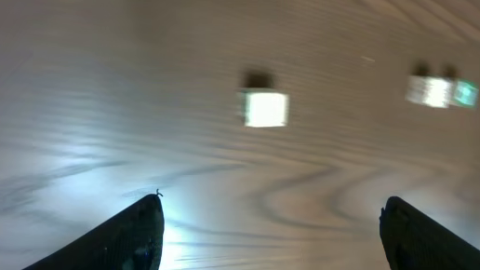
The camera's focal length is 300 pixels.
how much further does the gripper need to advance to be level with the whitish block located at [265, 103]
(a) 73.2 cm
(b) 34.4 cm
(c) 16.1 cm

c

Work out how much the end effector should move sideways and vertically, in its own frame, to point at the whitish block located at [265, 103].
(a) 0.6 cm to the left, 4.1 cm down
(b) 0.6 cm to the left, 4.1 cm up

a

